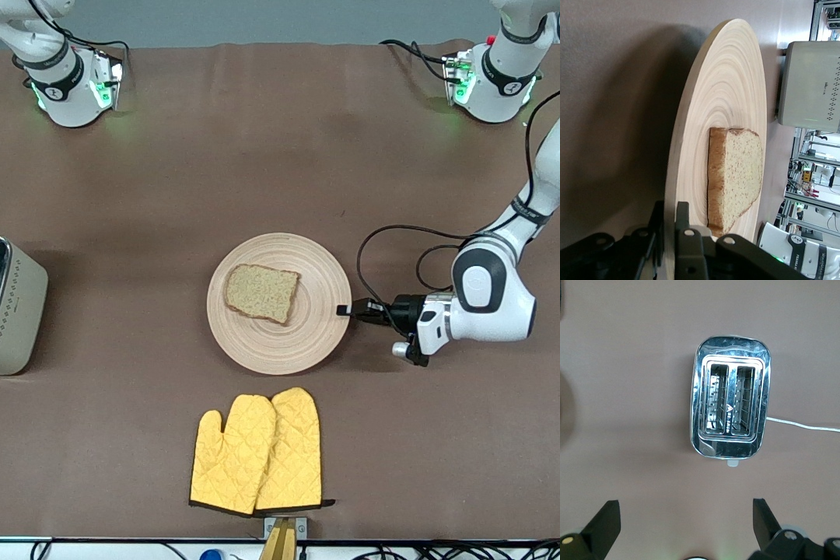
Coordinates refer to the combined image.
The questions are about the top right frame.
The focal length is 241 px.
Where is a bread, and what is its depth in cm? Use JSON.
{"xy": [736, 175], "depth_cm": 27.2}
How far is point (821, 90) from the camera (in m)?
0.629
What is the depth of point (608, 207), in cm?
17.4
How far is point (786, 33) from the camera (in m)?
0.668
